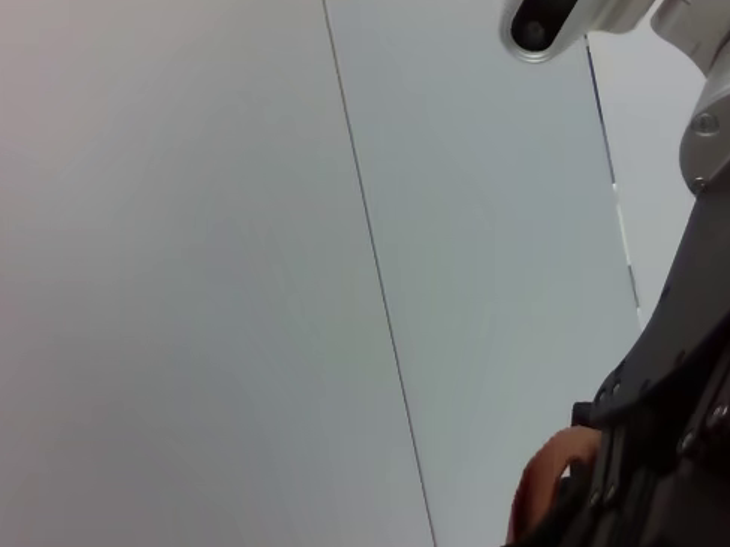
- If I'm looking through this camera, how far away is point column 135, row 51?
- 55.2 centimeters
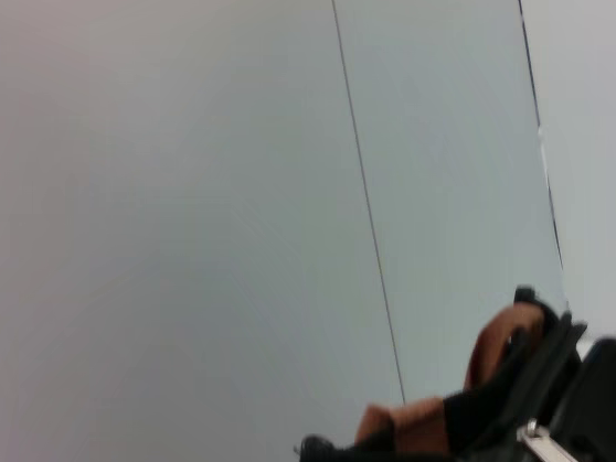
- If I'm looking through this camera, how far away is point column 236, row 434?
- 55.8 centimeters
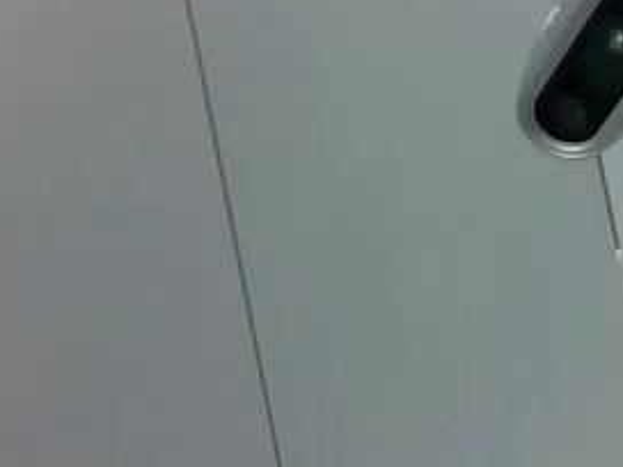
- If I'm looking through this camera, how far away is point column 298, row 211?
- 69.9 centimeters
